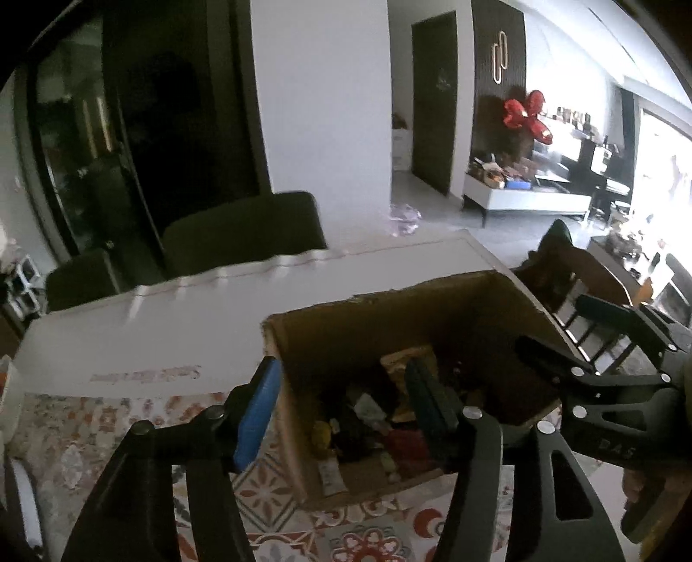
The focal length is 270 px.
> In this picture, how far from the camera is the spot at pixel (387, 113) in millimetres?
1029 mm
> In this picture, how far from the camera is the spot at pixel (144, 327) in millimetres?
406 mm
> How far off is the spot at pixel (418, 135) from the spot at pixel (144, 327) in millimetres?
3344 mm
> Taking 4000 mm as the threshold, is the spot at pixel (528, 235) beyond it from the camera? True or false?
false
> Compared with the spot at pixel (418, 135), is the spot at pixel (397, 247) closer to the camera? True or false?
true
> Estimate how far from the lens the spot at pixel (392, 475) is. (in millimetres)
222 mm
> Estimate the camera's range to the spot at pixel (566, 288). (in millimetres)
489 mm
